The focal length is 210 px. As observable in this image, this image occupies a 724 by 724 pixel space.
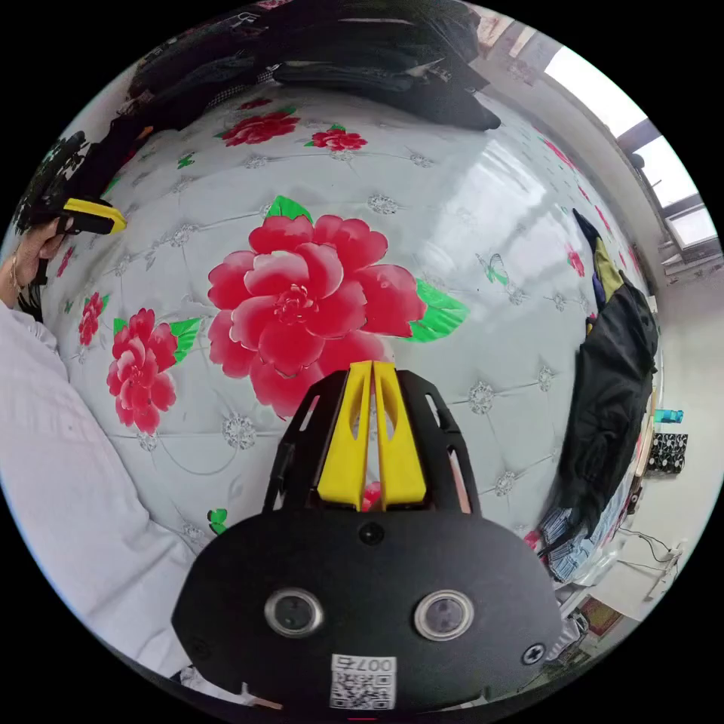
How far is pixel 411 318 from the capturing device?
0.194 meters

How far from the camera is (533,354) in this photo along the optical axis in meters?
0.218

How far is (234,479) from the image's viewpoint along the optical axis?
0.166 meters

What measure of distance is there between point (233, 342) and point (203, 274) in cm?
8.7

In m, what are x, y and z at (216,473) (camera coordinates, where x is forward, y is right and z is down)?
(0.163, -0.146, 0.104)

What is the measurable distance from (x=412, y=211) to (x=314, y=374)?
8.53 inches

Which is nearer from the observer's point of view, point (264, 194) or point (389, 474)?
point (389, 474)

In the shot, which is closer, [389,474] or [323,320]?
[389,474]

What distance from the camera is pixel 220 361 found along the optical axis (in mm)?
168

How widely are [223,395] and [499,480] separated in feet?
1.030

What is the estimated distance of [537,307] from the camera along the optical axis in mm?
226

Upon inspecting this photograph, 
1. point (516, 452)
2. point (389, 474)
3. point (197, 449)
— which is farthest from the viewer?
point (516, 452)

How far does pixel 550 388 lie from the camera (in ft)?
0.728

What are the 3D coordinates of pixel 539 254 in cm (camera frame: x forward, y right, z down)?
(23.8, 28.1, -18.2)

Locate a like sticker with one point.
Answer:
[363, 681]

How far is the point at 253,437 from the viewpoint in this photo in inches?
6.80

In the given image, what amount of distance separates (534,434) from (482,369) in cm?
12.7

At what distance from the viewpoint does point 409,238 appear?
0.660 ft
